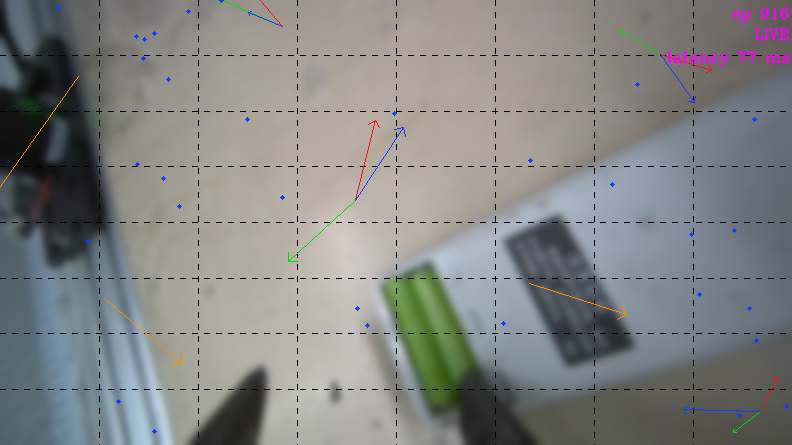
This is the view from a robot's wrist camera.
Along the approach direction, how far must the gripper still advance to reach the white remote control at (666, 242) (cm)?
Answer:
0.6 centimeters forward.
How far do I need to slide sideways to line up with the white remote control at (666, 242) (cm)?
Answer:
Best guess: 8.0 centimeters to the right.
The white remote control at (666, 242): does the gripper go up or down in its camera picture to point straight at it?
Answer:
The answer is up.
